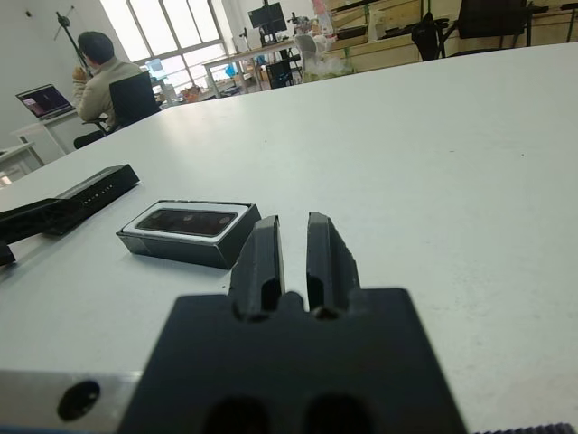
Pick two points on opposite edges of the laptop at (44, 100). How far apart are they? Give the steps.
Physical size ≈ 25.8 cm
Opposite edges: (40, 86), (50, 117)
Size in the image = √((50 - 40)² + (117 - 86)²) = 33 px
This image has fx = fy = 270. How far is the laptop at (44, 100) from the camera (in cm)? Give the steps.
Depth = focal length · physical size / size in the image = 270 · 25.8 / 33 = 211.1 cm
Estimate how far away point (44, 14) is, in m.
2.515
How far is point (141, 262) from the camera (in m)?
0.210
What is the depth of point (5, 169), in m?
1.679
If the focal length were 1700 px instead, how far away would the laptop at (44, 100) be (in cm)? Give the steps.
Depth = focal length · physical size / size in the image = 1700 · 25.8 / 33 = 1329.1 cm
